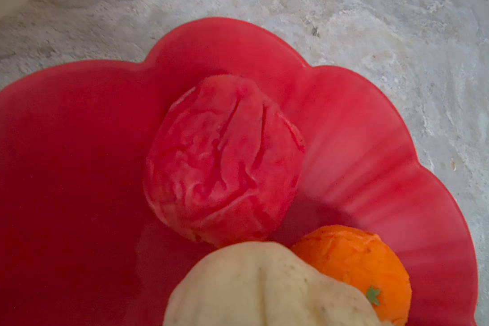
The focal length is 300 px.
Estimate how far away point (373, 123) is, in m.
0.177
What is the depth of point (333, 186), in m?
0.191
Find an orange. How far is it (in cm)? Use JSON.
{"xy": [358, 270], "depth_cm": 12.4}
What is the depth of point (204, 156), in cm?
11.7
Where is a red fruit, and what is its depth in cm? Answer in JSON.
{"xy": [224, 158], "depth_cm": 11.8}
